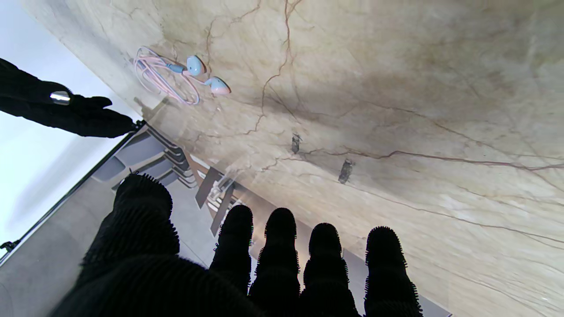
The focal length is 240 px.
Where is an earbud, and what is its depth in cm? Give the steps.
Location: (220, 88)
Edge pixels: (209, 78), (224, 94)
Size in the image = sqrt((224 - 209)^2 + (94 - 78)^2) = 22 px
True size: about 2.1 cm
Depth = focal length * true size / size in the image = 240 * 2.1 / 22 = 22.9 cm
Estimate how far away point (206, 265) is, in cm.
60.0
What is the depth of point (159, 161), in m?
0.93
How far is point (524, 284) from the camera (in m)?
0.18
